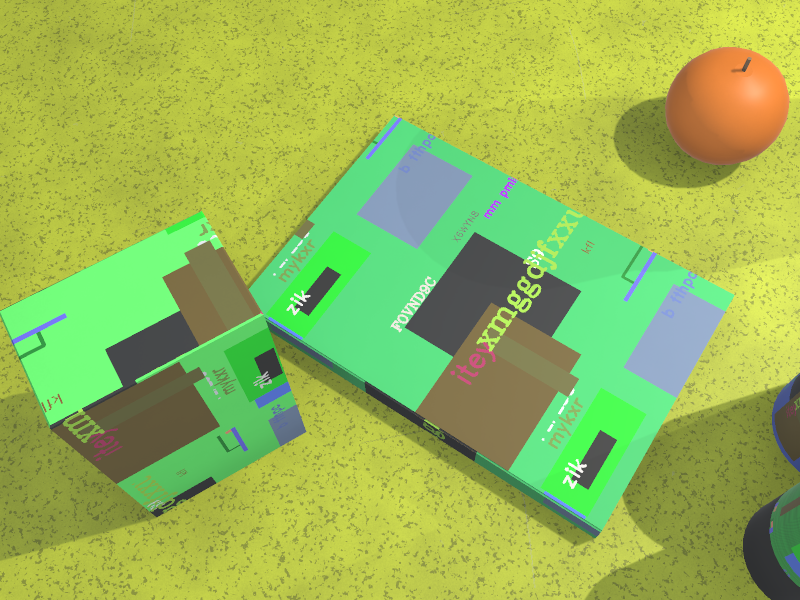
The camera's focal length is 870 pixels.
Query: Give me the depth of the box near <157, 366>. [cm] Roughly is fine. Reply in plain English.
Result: The distance from the camera to the box near <157, 366> is 35cm.
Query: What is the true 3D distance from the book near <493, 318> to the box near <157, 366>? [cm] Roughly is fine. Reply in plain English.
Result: Straight-line distance, the book near <493, 318> to the box near <157, 366>: 22cm.
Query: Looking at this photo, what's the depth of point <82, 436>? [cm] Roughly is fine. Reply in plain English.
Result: The image puts point <82, 436> at a depth of 36cm.
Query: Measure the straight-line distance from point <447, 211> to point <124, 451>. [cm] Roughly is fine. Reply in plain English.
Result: In the real scene, point <447, 211> and point <124, 451> are separated by 25cm, point to point.
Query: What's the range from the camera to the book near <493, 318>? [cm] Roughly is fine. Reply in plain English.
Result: By my estimate, the book near <493, 318> is 51cm from the camera.
